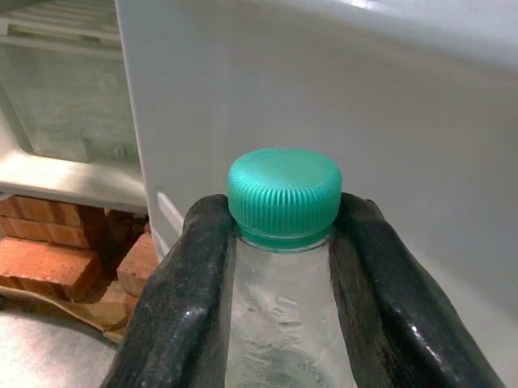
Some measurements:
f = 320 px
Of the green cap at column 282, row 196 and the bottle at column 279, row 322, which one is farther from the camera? The bottle
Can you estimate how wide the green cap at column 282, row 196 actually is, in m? 0.028 metres
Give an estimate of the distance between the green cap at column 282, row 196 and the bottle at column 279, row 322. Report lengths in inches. 2.1 inches
